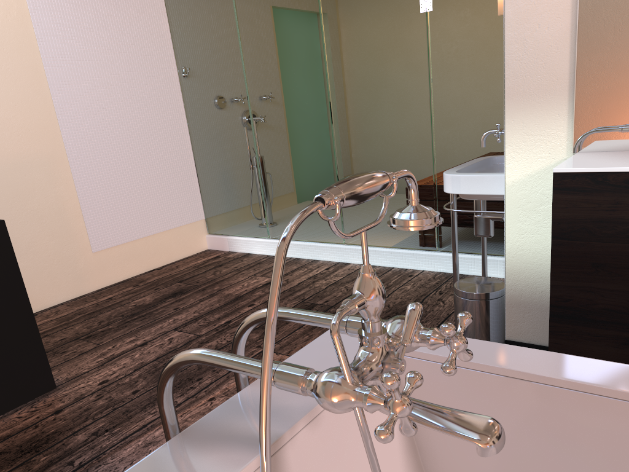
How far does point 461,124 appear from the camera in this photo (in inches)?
122

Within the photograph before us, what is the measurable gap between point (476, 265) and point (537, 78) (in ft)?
5.19

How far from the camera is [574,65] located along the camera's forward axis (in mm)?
1782

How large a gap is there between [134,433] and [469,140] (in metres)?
2.30

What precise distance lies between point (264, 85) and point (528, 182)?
2323mm

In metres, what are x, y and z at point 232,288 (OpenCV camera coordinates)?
(-0.53, 0.20, 3.52)

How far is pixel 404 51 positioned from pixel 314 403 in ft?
9.09

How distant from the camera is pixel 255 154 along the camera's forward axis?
13.2 feet

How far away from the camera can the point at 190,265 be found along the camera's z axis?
4.17 meters

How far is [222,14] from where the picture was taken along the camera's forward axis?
3.81m

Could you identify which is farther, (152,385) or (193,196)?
(193,196)

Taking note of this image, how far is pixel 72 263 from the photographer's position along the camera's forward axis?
361 centimetres

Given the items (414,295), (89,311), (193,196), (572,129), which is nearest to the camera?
(572,129)

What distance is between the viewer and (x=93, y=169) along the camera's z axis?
3.67 meters

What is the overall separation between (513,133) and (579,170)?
18.8 inches

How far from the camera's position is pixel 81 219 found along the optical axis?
11.9ft

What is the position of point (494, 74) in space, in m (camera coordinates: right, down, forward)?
(0.96, -0.98, 2.92)

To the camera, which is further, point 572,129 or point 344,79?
point 344,79

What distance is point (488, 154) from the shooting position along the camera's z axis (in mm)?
3056

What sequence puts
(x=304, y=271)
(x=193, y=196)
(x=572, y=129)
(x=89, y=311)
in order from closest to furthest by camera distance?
(x=572, y=129) < (x=89, y=311) < (x=304, y=271) < (x=193, y=196)

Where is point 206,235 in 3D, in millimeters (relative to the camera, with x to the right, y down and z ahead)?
(-910, -185, 4571)

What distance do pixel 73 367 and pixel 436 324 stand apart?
5.78 feet

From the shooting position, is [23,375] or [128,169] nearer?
[23,375]
